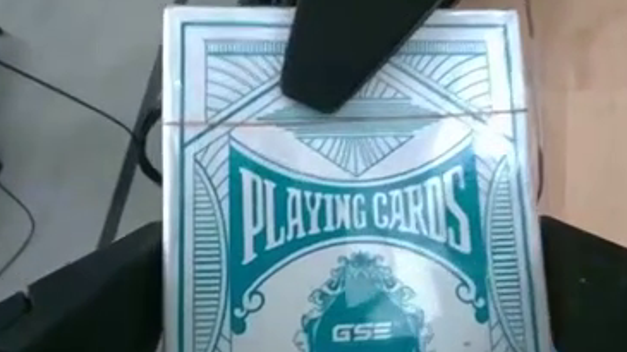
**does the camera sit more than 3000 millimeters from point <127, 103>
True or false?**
False.

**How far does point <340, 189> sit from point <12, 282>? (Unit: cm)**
213.3 centimeters.

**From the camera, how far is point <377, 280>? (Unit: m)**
0.097 meters.

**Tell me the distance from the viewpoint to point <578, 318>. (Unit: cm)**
9.2 centimeters.

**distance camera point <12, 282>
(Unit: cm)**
191.8 centimeters.

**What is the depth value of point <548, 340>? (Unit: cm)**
9.9 centimeters.

